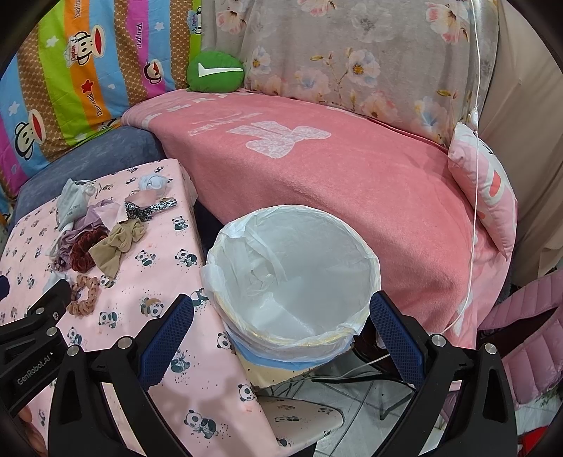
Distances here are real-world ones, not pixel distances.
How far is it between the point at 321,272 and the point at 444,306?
0.851ft

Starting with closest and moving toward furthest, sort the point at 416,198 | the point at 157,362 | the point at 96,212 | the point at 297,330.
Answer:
1. the point at 157,362
2. the point at 96,212
3. the point at 416,198
4. the point at 297,330

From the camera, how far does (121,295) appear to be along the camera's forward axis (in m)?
0.237

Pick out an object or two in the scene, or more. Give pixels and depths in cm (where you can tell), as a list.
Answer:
- white cable (474, 117)
- pink blanket (317, 169): 43.7 cm
- white-lined trash bin (292, 274): 48.5 cm
- pink pillow (486, 190)

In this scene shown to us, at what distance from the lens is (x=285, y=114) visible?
2.316 feet

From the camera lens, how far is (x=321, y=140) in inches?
21.93

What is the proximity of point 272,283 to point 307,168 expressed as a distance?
26.4 centimetres

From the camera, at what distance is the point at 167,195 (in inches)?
15.64

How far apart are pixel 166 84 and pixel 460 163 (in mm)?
1379

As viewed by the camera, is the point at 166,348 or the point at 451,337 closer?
the point at 166,348

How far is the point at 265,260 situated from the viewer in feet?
1.423

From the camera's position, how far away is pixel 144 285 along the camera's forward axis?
0.256 m

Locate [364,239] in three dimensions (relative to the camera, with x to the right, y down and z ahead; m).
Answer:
(0.142, 0.005, 0.365)

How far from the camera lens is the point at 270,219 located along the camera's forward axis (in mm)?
378

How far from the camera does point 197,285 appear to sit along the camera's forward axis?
270 millimetres

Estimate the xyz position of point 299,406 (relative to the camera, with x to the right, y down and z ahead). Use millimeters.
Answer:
(29, 306, 305)

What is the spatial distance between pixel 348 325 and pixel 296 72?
110.2 cm

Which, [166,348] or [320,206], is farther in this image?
[320,206]
